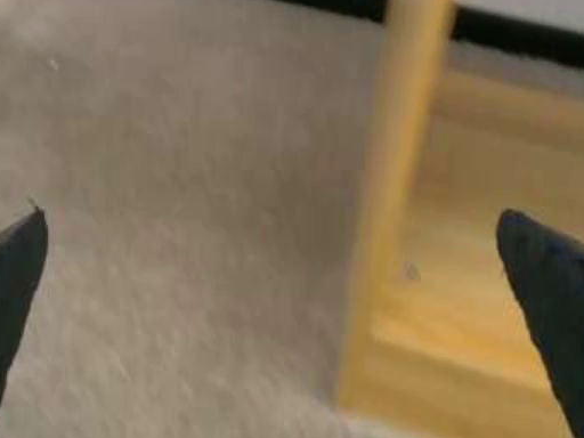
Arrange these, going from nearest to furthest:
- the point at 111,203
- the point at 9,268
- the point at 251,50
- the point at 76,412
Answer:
the point at 9,268, the point at 76,412, the point at 111,203, the point at 251,50

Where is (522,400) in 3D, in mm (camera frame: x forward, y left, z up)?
(493, -195, -117)

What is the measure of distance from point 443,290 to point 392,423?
0.357ft

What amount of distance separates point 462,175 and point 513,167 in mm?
66

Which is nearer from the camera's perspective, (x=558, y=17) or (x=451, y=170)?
(x=451, y=170)

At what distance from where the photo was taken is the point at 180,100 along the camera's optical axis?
0.826m

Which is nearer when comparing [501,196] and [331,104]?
[501,196]

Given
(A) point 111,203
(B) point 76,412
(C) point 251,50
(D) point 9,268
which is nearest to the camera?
(D) point 9,268

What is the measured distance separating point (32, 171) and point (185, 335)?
0.956 feet

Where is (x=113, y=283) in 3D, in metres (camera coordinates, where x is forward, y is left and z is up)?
(0.608, 0.204, -0.055)

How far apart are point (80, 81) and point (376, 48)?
1.639 feet

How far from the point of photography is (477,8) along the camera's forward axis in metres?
1.016

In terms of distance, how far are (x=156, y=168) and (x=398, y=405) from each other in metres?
0.390

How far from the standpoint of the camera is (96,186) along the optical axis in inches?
27.44

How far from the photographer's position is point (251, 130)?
0.805 m

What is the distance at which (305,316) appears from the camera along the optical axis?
2.019 feet

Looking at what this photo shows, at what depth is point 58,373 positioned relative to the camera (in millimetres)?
530

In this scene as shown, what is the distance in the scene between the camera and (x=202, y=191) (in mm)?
717

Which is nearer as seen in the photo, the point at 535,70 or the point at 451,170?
the point at 451,170

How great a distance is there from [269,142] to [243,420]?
1.140ft

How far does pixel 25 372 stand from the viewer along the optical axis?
524mm

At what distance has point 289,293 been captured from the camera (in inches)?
24.91

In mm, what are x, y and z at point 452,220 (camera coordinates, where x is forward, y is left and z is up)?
(587, -160, -1)
